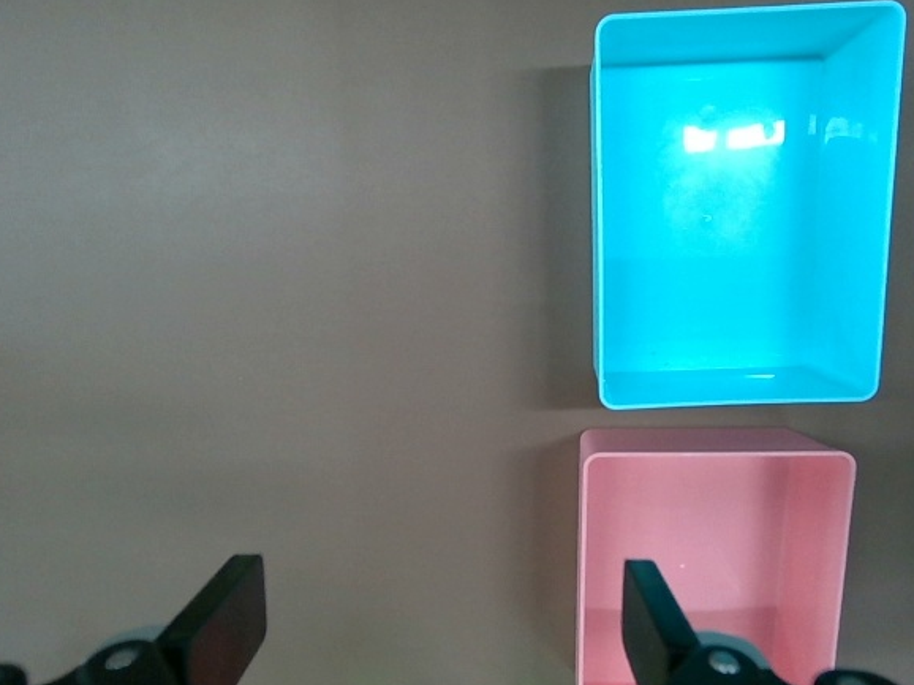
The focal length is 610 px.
Q: Could a parallel gripper set to 600 millimetres close around the blue bin?
A: yes
Q: Give me the range from the camera to the blue bin. (in millimeters)
A: 602 millimetres, roughly.
